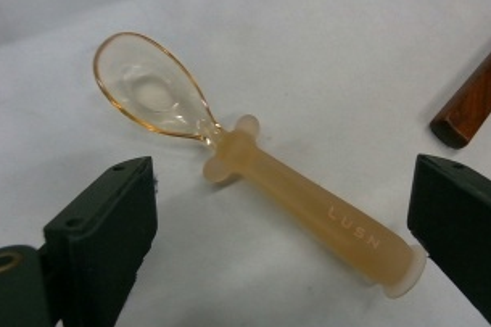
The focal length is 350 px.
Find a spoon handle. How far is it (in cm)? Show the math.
Position in the image: (356, 237)
Endpoints: (218, 148), (416, 278)
Size in the image = √((416 - 218)² + (278 - 148)²) = 237 px
Actual size ≈ 8.5 cm
Depth = focal length × actual size / size in the image = 350 × 8.5 / 237 = 12.6 cm
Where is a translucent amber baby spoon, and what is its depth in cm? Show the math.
Position in the image: (148, 84)
Endpoints: (99, 47), (410, 287)
Size in the image = √((410 - 99)² + (287 - 47)²) = 393 px
Actual size ≈ 14.4 cm
Depth = focal length × actual size / size in the image = 350 × 14.4 / 393 = 12.8 cm
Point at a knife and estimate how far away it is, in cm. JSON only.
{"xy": [456, 123], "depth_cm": 14.2}
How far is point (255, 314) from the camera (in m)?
0.12
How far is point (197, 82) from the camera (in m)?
0.14
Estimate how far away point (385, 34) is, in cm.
15.9
